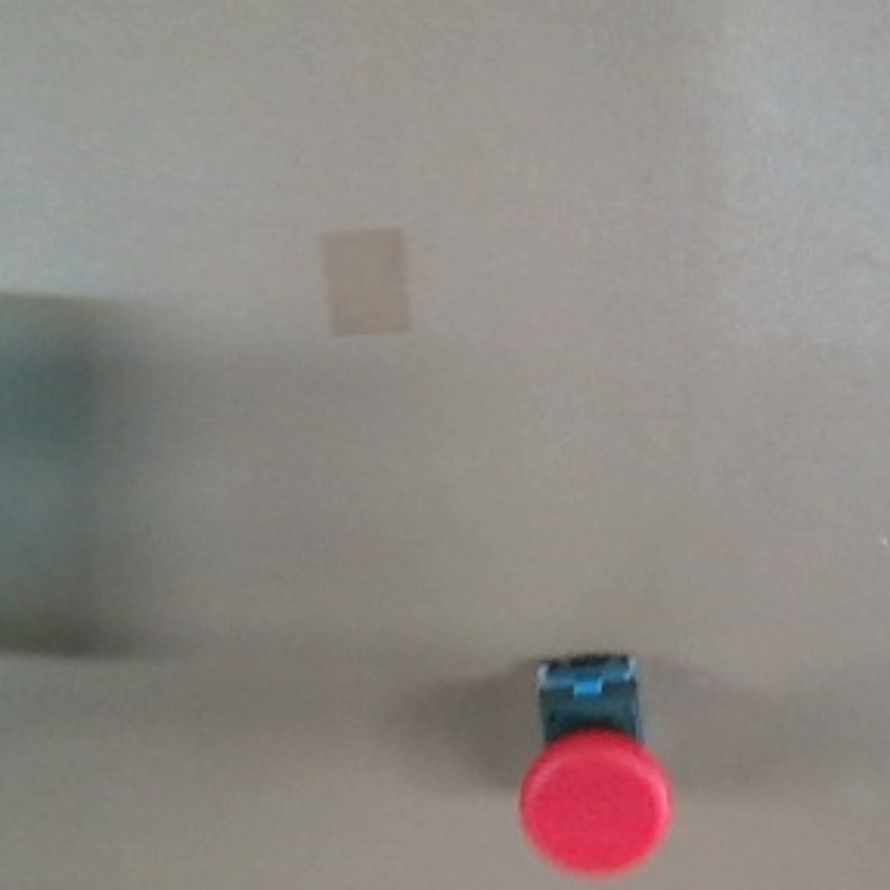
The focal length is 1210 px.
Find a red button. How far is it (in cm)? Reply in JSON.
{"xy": [596, 786], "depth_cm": 30.4}
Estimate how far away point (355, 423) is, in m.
0.359
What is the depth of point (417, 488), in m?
0.363
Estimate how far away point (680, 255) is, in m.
0.348
